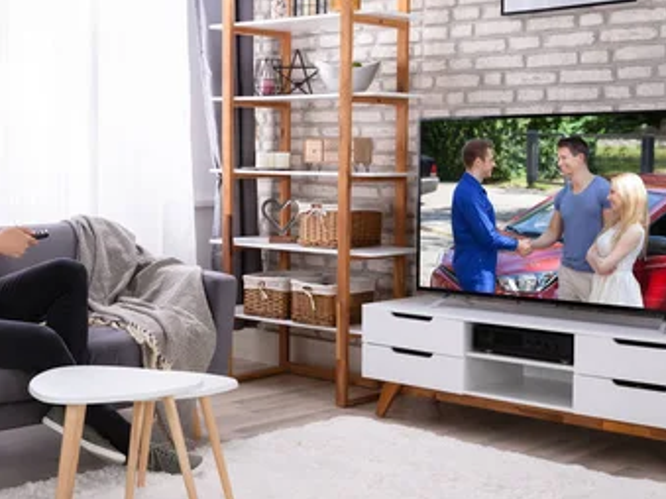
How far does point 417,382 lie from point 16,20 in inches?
89.0

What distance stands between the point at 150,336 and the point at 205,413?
85cm

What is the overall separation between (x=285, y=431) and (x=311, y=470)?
51 cm

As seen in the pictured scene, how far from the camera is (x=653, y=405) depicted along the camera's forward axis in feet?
12.2

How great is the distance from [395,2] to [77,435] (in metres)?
2.83

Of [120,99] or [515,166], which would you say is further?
[120,99]

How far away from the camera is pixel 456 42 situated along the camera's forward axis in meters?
4.75

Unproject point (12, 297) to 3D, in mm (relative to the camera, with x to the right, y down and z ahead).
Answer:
(-1021, 153, 3528)

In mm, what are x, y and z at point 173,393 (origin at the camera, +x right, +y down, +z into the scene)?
(-408, 370, 2850)

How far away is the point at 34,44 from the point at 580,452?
2.79m

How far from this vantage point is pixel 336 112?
5.27 metres

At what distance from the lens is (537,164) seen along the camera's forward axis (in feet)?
13.6

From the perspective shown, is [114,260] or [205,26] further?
[205,26]

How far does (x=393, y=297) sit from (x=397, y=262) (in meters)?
0.19

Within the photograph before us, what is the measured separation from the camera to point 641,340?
373 centimetres

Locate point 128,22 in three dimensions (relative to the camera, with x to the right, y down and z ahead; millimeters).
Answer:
(-935, -1038, 5101)

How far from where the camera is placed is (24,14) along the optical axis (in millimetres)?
4724

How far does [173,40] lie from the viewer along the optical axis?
530 centimetres

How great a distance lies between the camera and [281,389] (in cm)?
496

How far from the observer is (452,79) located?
188 inches

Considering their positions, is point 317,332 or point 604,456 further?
point 317,332
